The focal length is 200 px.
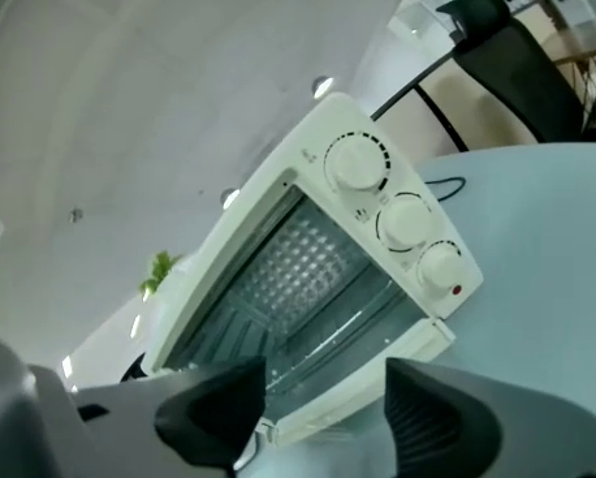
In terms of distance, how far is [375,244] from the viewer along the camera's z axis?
16.3 centimetres

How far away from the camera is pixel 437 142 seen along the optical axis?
67.9 cm

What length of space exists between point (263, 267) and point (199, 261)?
0.274 meters

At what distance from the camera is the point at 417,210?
14.0 centimetres

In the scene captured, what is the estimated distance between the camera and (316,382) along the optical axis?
29.0 centimetres

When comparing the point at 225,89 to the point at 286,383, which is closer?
the point at 286,383

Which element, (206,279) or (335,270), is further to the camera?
(335,270)

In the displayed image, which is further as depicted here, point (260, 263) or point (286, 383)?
point (260, 263)

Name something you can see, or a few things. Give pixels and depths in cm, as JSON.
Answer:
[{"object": "door", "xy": [357, 379], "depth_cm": 21.2}]

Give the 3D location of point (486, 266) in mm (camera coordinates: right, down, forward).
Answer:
(255, 32, 196)

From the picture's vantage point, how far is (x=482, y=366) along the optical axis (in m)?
0.122

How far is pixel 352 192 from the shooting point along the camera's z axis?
0.153 metres

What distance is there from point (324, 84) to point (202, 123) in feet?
7.983

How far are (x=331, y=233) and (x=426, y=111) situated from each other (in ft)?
2.407

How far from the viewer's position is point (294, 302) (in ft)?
1.512

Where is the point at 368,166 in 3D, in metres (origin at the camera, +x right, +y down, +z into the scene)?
(0.051, -0.054, 0.135)

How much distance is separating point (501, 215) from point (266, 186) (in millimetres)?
354

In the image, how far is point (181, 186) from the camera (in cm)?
401.5
